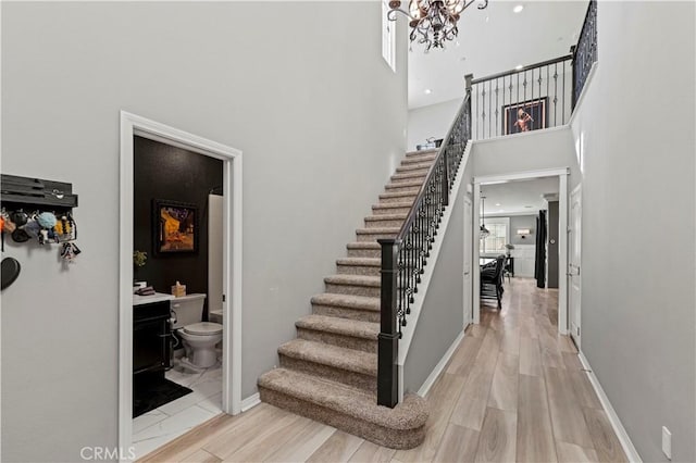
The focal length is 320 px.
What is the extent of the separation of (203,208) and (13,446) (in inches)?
120

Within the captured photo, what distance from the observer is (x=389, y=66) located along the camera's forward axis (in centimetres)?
546

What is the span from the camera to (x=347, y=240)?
13.4 feet

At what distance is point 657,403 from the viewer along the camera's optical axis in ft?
5.62

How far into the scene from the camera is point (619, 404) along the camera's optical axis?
2.31 metres

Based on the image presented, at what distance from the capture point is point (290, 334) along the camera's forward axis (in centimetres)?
307

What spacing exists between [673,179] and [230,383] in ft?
10.0

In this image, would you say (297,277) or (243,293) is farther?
(297,277)

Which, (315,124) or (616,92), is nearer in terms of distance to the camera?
(616,92)

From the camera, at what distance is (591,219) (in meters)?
3.29

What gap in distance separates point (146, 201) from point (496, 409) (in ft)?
13.1

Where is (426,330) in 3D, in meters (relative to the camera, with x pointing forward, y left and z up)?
(2.97, -0.73, -0.92)

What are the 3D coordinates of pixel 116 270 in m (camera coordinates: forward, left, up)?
(1.82, 1.31, -0.22)

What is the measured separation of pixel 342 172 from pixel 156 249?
2.33 m

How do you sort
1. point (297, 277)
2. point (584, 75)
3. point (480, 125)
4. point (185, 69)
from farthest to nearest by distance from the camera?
point (480, 125) > point (584, 75) > point (297, 277) > point (185, 69)

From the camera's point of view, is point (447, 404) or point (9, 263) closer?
point (9, 263)

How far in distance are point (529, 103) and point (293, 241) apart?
25.4 ft

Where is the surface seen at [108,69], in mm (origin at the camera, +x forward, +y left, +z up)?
(1775, 1324, 898)

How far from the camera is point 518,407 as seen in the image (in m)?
2.66

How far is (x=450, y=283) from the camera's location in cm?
384

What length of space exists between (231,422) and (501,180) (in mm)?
5011

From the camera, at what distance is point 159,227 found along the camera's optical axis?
3658 millimetres

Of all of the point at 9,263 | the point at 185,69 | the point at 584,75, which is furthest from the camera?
the point at 584,75
